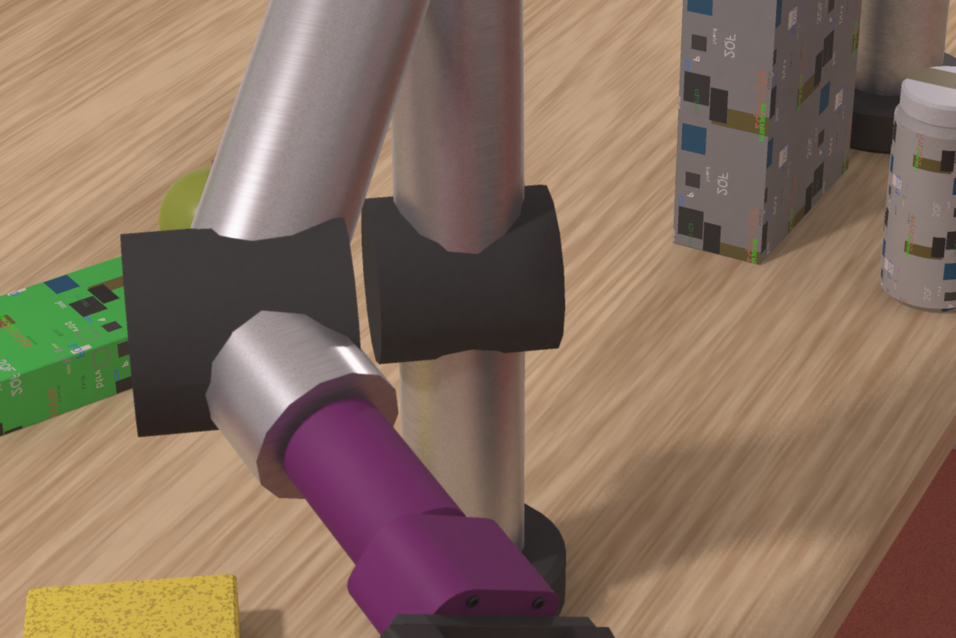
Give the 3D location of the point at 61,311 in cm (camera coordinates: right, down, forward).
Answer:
(-25.3, -0.5, 142.3)

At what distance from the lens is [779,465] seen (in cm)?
134.2

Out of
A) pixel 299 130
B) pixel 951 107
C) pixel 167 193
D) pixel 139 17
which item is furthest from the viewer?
pixel 139 17

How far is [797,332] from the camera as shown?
146.9 cm

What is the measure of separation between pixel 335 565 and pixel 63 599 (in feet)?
0.511

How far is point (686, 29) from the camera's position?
1486mm

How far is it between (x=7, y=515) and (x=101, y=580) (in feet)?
0.280

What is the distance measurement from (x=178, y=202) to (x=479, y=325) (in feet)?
1.443

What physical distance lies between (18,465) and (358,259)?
0.991ft

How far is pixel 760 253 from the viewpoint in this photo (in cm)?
153.6

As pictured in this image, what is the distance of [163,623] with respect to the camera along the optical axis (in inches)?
45.88

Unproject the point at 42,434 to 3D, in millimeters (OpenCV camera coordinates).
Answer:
(-255, 68, 1375)

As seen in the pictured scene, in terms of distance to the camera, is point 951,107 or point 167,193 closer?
point 951,107

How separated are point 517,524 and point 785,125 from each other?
43.4 centimetres

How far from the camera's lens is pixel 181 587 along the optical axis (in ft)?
3.905

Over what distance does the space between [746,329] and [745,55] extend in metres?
0.172

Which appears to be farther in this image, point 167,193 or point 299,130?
point 167,193

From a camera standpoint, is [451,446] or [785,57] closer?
[451,446]

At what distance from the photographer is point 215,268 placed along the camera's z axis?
896mm

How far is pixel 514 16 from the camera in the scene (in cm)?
106.1

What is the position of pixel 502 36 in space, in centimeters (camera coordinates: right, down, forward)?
(1.1, -12.7, 105.7)

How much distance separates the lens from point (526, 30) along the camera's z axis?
6.136 feet

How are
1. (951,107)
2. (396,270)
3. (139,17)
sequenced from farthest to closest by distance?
(139,17) > (951,107) > (396,270)
